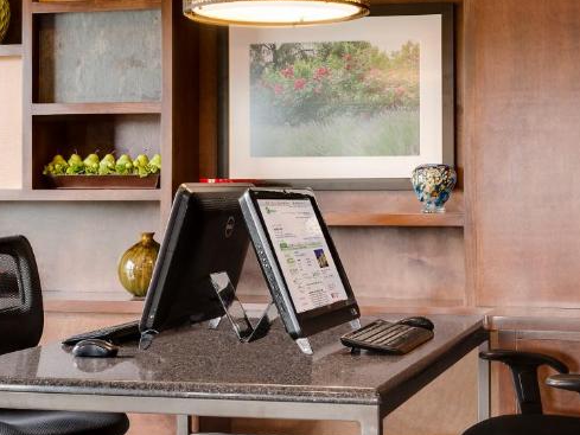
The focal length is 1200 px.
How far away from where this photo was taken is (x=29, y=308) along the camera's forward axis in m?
3.92

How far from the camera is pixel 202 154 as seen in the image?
190 inches

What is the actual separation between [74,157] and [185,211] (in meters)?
1.86

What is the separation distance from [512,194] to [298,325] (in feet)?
5.01

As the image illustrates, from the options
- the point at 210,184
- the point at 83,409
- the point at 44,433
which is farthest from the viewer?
the point at 210,184

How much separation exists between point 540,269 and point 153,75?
5.34 ft

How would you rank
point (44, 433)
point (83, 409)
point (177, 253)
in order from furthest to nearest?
point (44, 433) > point (177, 253) > point (83, 409)

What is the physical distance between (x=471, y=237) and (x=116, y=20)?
63.1 inches

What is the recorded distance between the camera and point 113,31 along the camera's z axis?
465 centimetres

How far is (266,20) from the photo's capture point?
3383mm

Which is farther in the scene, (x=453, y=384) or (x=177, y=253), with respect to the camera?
(x=453, y=384)

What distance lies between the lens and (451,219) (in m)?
4.31

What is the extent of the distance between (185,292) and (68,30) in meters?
1.97

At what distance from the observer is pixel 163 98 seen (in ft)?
14.8

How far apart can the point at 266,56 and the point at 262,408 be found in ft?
8.60

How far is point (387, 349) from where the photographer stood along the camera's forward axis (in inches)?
111

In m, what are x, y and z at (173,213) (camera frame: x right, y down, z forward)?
(-0.28, -0.01, 2.88)

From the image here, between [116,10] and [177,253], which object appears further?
[116,10]

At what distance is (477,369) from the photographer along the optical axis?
172 inches

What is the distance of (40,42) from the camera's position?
471 centimetres

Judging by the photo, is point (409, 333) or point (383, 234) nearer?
point (409, 333)

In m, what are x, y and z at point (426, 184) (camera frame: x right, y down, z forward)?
(0.50, -0.12, 4.39)

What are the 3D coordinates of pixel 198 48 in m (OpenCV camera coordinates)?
(-0.37, -0.68, 4.85)
